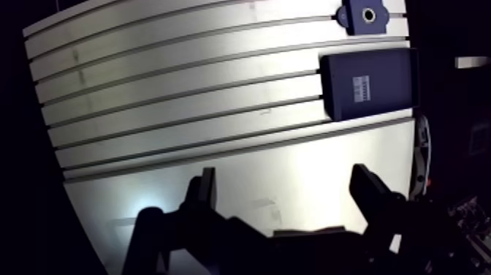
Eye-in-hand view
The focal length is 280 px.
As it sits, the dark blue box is 3 centimeters tall.
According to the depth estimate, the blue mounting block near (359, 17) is 44 centimeters from the camera.
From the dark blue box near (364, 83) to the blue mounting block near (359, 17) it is 13 centimeters.
